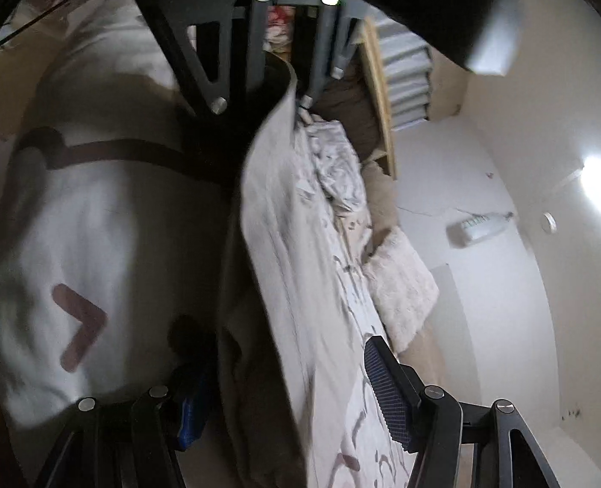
The distance from the camera to pixel (x=500, y=244) is 1206 mm.
Pixel (x=448, y=186) sits deeper in the scene than pixel (x=425, y=280), by 350 mm.
Measured from the camera, pixel (x=332, y=434) is 165 mm away.
The range from the camera to pixel (x=423, y=299) is 986 mm.
Checking pixel (x=416, y=318) against pixel (x=417, y=127), the farther from the camera turns out to be pixel (x=417, y=127).
Between pixel (x=500, y=244) and pixel (x=416, y=318), the distance is 796 mm.
